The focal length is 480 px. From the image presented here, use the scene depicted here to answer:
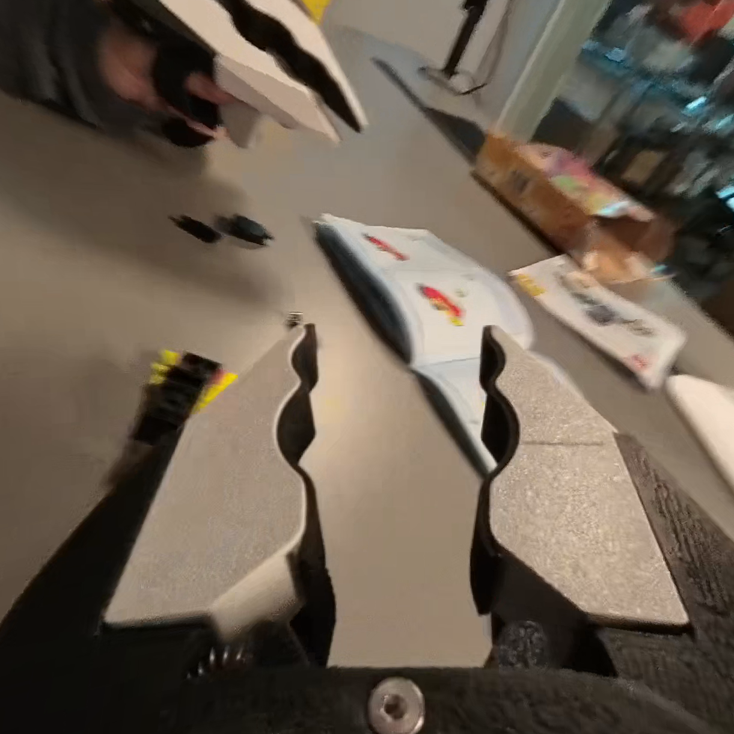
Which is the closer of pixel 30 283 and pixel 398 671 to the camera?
pixel 398 671

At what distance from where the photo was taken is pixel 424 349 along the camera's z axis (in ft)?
0.878

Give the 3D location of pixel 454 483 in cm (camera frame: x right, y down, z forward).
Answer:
(4.2, 5.4, 22.2)

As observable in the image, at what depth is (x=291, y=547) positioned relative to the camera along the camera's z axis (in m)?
0.071

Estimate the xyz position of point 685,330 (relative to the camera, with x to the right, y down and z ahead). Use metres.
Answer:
(0.320, -0.037, 0.463)

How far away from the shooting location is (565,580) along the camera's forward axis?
64 millimetres

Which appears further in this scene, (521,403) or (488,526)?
(521,403)

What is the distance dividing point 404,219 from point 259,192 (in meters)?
0.119

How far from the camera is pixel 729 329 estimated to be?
240.8 centimetres

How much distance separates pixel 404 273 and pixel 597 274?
0.850ft

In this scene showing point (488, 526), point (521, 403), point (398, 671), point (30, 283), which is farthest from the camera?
point (30, 283)

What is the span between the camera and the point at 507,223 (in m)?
0.475

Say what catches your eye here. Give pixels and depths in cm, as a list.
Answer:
- booklet (422, 289): 28.8 cm
- assembly (182, 389): 18.3 cm

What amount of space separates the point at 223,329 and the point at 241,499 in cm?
16.7

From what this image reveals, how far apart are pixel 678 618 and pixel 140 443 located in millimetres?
173

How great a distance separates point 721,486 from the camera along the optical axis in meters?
0.297

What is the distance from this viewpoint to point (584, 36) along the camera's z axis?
10.098 feet

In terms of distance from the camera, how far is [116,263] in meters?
0.241
